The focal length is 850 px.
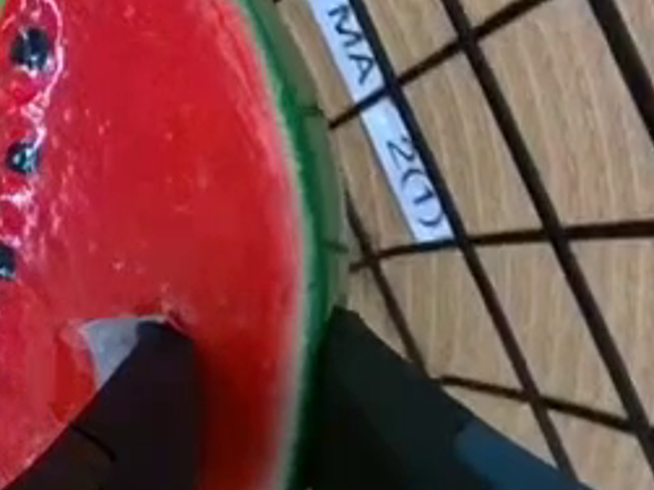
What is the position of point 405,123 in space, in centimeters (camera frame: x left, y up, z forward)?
(-1.5, 2.5, 17.8)

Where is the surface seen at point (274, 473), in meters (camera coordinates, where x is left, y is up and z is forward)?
(0.006, -0.025, 0.095)

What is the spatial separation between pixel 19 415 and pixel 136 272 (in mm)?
26

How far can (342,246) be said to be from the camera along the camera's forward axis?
0.331ft

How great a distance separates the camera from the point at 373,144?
180 millimetres

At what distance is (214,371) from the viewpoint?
96 mm

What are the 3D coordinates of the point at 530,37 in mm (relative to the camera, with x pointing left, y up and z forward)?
(-40, 43, 182)

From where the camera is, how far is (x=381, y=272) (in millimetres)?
182

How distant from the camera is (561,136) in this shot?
18.4cm

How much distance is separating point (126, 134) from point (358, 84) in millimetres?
88

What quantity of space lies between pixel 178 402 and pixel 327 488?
0.018 metres

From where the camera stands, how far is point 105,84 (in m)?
0.099

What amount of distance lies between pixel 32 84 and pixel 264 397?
0.049 m

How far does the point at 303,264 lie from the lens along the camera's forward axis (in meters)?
0.094

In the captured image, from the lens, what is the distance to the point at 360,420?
79 millimetres

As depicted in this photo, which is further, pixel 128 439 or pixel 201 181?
pixel 201 181

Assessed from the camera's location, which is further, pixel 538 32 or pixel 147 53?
pixel 538 32

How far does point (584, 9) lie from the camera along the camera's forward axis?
0.183m

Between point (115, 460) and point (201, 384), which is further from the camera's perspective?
point (201, 384)

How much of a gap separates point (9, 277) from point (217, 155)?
0.033 metres

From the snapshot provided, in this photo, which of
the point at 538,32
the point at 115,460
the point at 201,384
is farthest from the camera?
the point at 538,32

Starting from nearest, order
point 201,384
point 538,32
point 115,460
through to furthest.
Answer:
point 115,460 < point 201,384 < point 538,32
